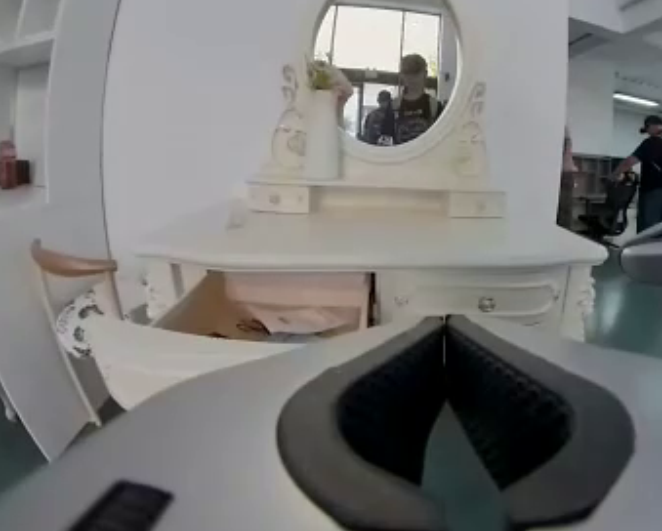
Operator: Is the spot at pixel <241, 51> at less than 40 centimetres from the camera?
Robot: Nope.
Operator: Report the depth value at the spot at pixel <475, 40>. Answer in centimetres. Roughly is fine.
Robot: It's 64 centimetres away.
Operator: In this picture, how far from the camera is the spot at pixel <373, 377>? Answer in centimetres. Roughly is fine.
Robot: Looks like 8 centimetres.
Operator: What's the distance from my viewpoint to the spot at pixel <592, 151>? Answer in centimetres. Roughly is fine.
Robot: 287 centimetres, roughly.
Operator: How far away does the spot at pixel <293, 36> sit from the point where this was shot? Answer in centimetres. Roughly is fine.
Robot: The camera is 75 centimetres from the spot at pixel <293, 36>.
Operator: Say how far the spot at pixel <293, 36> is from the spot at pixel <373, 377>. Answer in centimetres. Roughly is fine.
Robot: 99 centimetres
